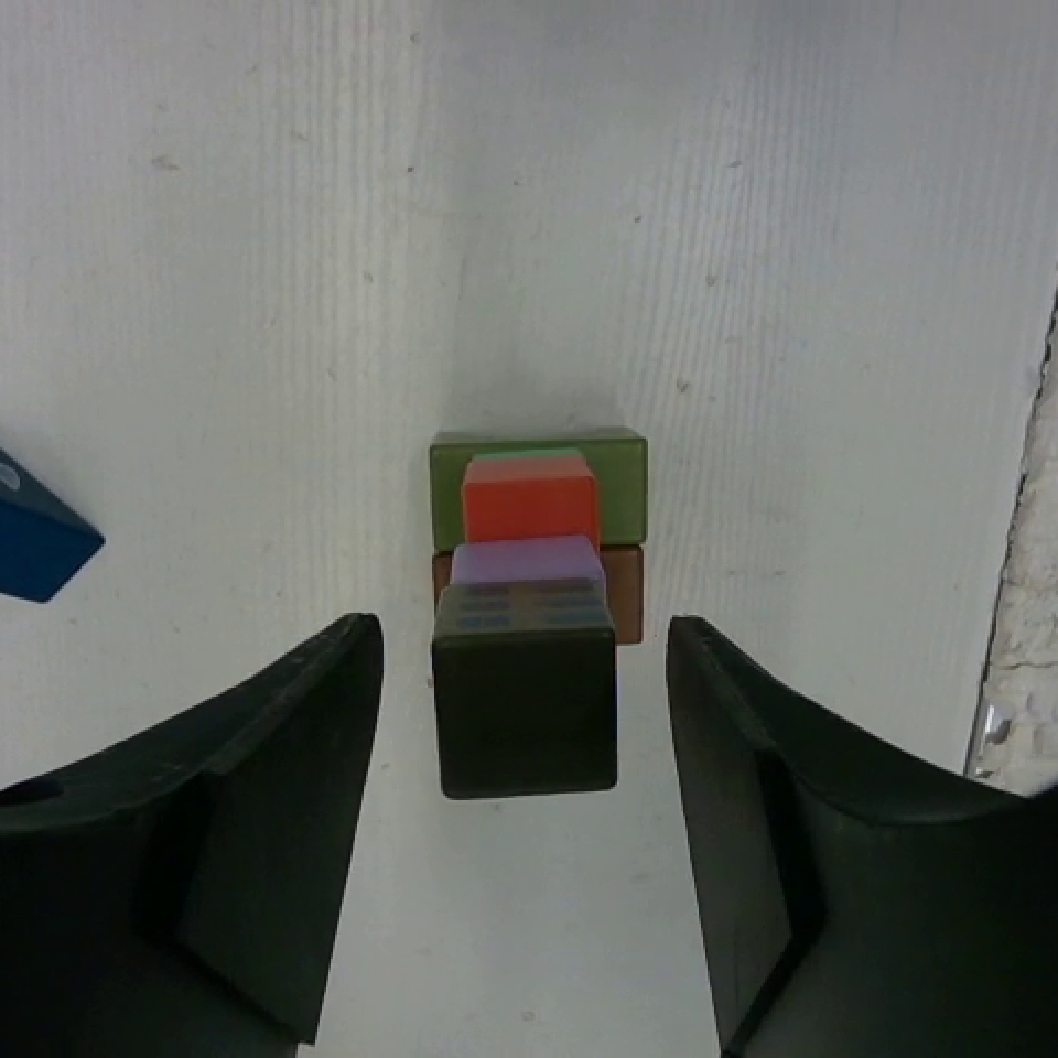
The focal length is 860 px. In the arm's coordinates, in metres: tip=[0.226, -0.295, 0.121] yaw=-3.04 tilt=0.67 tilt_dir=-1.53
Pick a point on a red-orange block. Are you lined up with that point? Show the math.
Red-orange block: at (532, 497)
Spot straight below the gripper: (515, 677)
Gap right in the image ~ 0.005 m
Gap up in the image ~ 0.026 m
Image right, in the arm's axes = (cos(yaw), sin(yaw)) = (cos(-3.04), sin(-3.04)) = (-0.995, -0.101)
Image up, in the arm's axes = (-sin(yaw), cos(yaw)) = (0.101, -0.995)
Move = gap right * image right + gap up * image up = 0.005 * (-0.995, -0.101) + 0.026 * (0.101, -0.995) = (-0.002, -0.026) m
Target = tip + move = (0.226, -0.295) + (-0.002, -0.026) = (0.224, -0.321) m
Length of the move = sqrt((-0.002)**2 + (-0.026)**2) = 0.026 m
Lined up (within 0.02 m)? 0.026 >= 0.02, so no
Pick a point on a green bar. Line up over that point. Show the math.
Green bar: at (616, 450)
Spot straight below the gripper: (515, 677)
Gap right in the image ~ 0.028 m
Gap up in the image ~ 0.032 m
Image right, in the arm's axes = (cos(yaw), sin(yaw)) = (cos(-3.04), sin(-3.04)) = (-0.995, -0.101)
Image up, in the arm's axes = (-sin(yaw), cos(yaw)) = (0.101, -0.995)
Move = gap right * image right + gap up * image up = 0.028 * (-0.995, -0.101) + 0.032 * (0.101, -0.995) = (-0.025, -0.035) m
Target = tip + move = (0.226, -0.295) + (-0.025, -0.035) = (0.201, -0.330) m
Length of the move = sqrt((-0.025)**2 + (-0.035)**2) = 0.043 m
Already lined up (within 0.02 m)? 0.043 >= 0.02, so no
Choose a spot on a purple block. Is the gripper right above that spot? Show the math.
Purple block: at (552, 556)
Spot straight below the gripper: (515, 677)
Gap right in the image ~ 0.008 m
Gap up in the image ~ 0.016 m
Image right, in the arm's axes = (cos(yaw), sin(yaw)) = (cos(-3.04), sin(-3.04)) = (-0.995, -0.101)
Image up, in the arm's axes = (-sin(yaw), cos(yaw)) = (0.101, -0.995)
Move = gap right * image right + gap up * image up = 0.008 * (-0.995, -0.101) + 0.016 * (0.101, -0.995) = (-0.006, -0.017) m
Target = tip + move = (0.226, -0.295) + (-0.006, -0.017) = (0.220, -0.312) m
Length of the move = sqrt((-0.006)**2 + (-0.017)**2) = 0.018 m
Lined up (within 0.02 m)? 0.018 < 0.02, so yes
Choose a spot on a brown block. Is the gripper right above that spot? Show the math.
Brown block: at (620, 560)
Spot straight below the gripper: (515, 677)
Gap right in the image ~ 0.030 m
Gap up in the image ~ 0.001 m
Image right, in the arm's axes = (cos(yaw), sin(yaw)) = (cos(-3.04), sin(-3.04)) = (-0.995, -0.101)
Image up, in the arm's axes = (-sin(yaw), cos(yaw)) = (0.101, -0.995)
Move = gap right * image right + gap up * image up = 0.030 * (-0.995, -0.101) + 0.001 * (0.101, -0.995) = (-0.030, -0.004) m
Target = tip + move = (0.226, -0.295) + (-0.030, -0.004) = (0.196, -0.299) m
Length of the move = sqrt((-0.030)**2 + (-0.004)**2) = 0.030 m
Lined up (within 0.02 m)? 0.030 >= 0.02, so no
